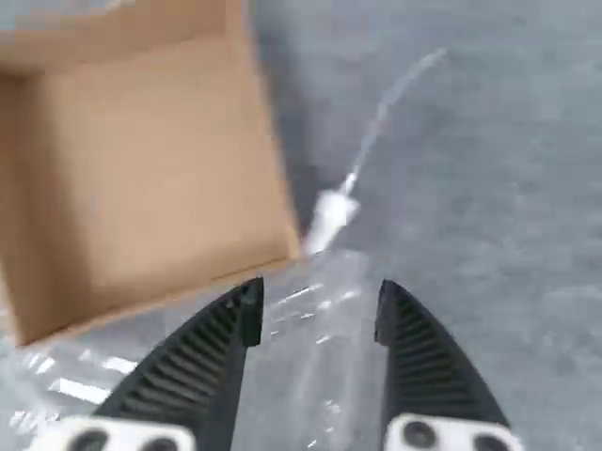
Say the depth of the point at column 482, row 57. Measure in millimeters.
Roughly 283 mm from the viewpoint.
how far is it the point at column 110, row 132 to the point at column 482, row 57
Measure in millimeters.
roughly 247 mm
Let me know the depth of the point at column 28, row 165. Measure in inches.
I'd say 10.6 in.
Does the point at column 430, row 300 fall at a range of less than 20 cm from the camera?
no
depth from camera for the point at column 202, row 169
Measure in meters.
Somewhere near 0.272 m.
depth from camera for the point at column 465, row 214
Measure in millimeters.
I'd say 278 mm.
